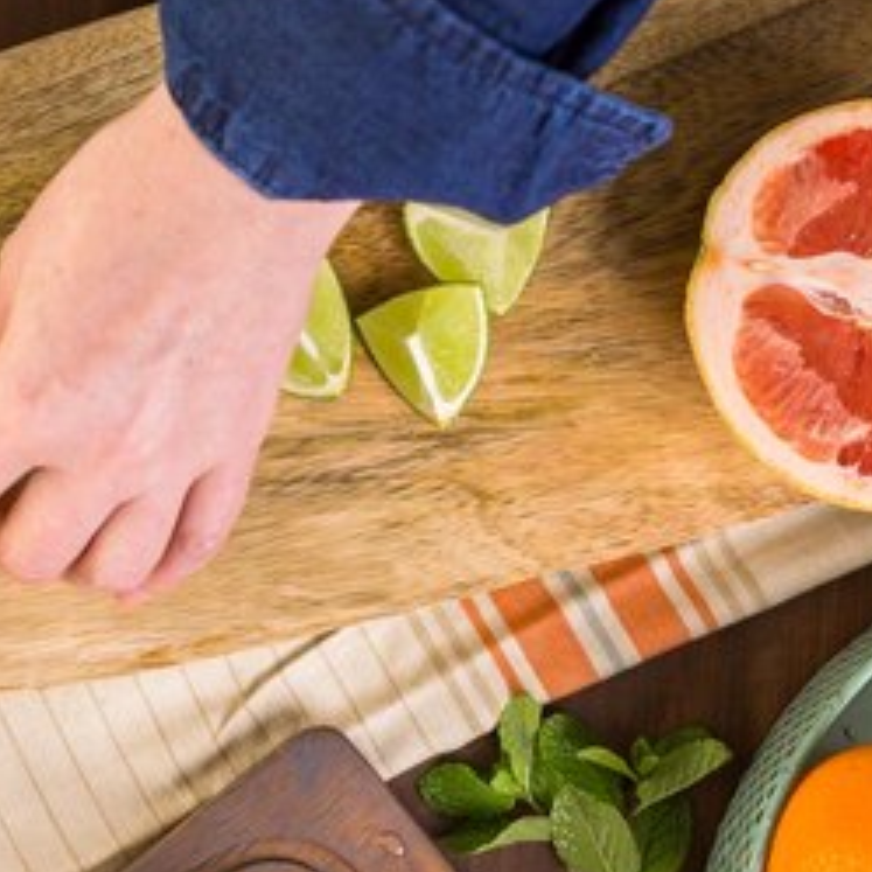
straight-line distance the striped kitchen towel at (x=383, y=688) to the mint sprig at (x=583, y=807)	6.6 centimeters.
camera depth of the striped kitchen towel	91.8 centimeters.
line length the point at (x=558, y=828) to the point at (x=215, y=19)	29.6 centimeters.
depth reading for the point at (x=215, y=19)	68.7 centimeters.
